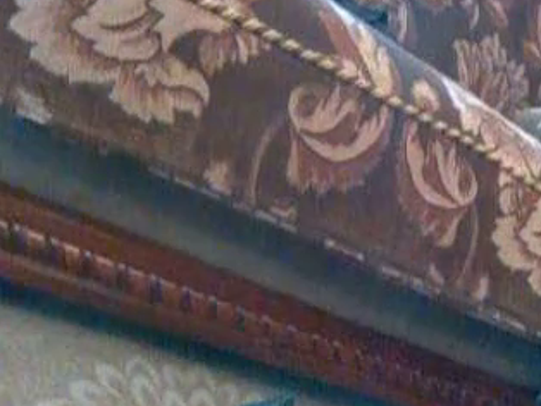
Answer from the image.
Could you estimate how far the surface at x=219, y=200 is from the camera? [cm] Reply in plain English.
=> Estimated at 70.3 cm.
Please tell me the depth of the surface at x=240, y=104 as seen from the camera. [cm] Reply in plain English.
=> Estimated at 66.8 cm.
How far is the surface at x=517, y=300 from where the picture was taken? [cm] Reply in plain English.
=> 79.9 cm, roughly.
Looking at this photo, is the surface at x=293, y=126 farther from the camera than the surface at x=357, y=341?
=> no
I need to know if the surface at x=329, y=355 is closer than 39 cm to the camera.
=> no
